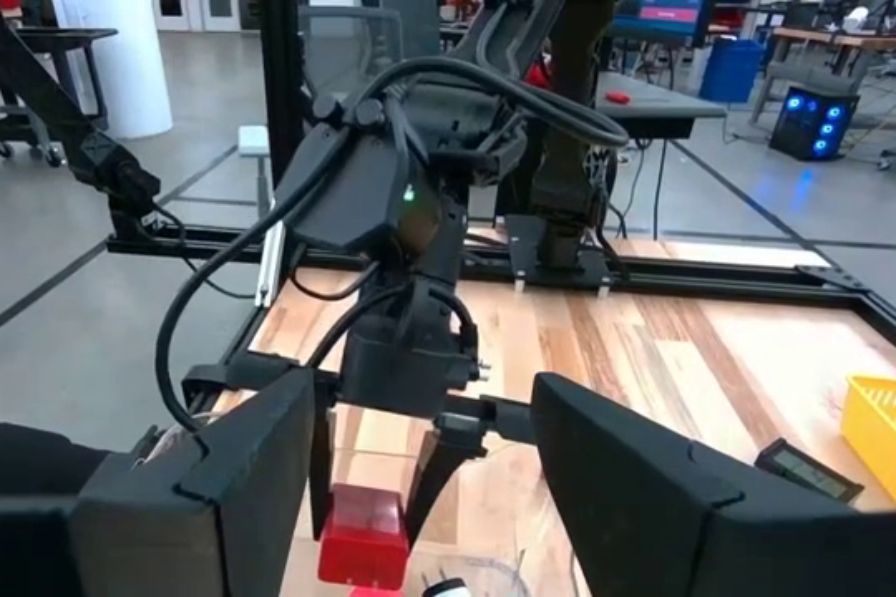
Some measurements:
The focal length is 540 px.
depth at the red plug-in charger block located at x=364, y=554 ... 28 cm
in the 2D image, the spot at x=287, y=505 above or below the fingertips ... below
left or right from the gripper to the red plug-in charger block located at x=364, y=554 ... left
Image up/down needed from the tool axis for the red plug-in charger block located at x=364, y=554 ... down
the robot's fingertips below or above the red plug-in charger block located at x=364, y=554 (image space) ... above
